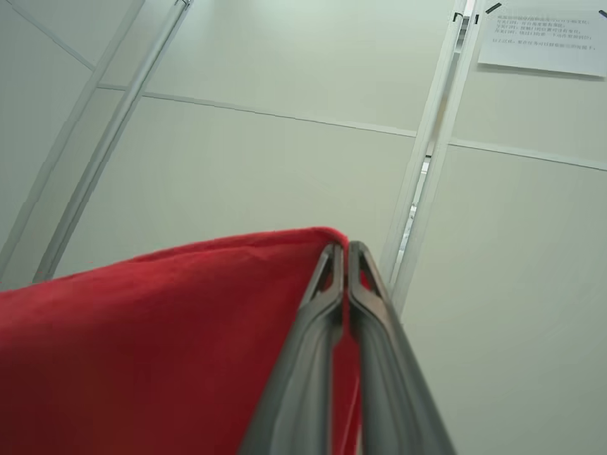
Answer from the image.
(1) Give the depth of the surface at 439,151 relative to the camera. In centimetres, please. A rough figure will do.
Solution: about 63 centimetres
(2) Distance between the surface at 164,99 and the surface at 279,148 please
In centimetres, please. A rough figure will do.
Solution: about 36 centimetres
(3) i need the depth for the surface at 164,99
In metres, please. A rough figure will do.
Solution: about 0.84 metres
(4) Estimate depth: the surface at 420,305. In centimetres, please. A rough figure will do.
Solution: about 58 centimetres
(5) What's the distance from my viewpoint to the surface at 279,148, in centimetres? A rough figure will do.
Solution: about 72 centimetres
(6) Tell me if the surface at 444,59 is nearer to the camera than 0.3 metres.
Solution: no
